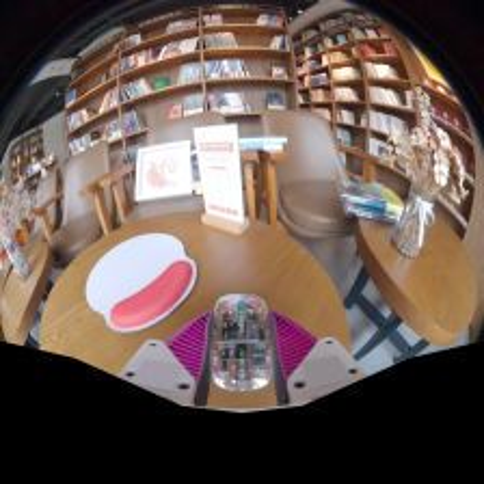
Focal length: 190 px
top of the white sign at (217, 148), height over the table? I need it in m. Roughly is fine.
0.21 m.

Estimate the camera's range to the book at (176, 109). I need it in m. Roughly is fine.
1.58 m.

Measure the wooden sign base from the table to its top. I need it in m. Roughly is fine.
0.02 m.

